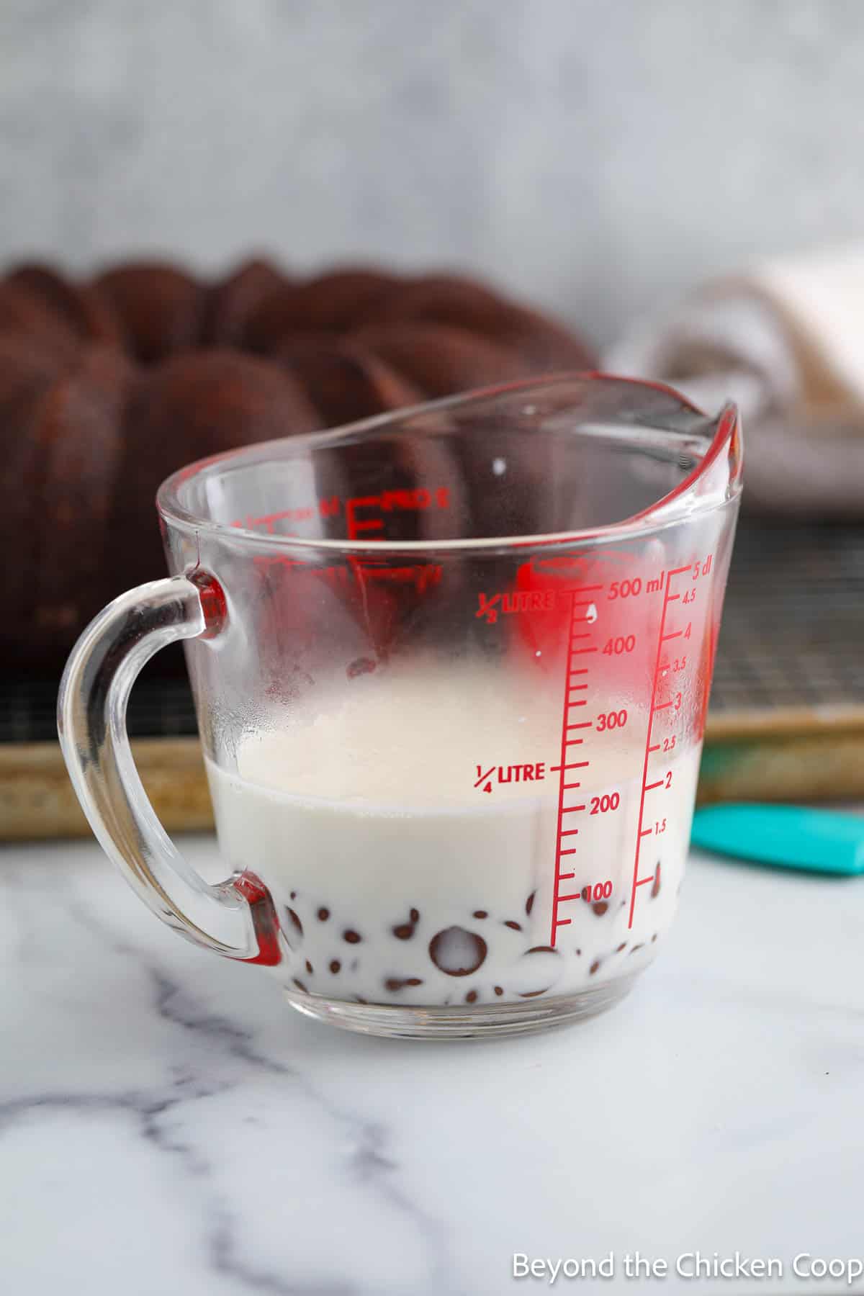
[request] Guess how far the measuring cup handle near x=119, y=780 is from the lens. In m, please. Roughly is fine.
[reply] Maybe 0.46 m.
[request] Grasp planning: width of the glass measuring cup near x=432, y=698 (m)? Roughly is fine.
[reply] 0.13 m
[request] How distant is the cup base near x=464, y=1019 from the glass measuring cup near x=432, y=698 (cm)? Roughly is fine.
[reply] 7 cm
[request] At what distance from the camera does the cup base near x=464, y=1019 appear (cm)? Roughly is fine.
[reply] 47 cm from the camera.
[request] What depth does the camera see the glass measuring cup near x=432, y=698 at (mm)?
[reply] Looks like 478 mm.
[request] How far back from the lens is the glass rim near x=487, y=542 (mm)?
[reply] About 435 mm from the camera.
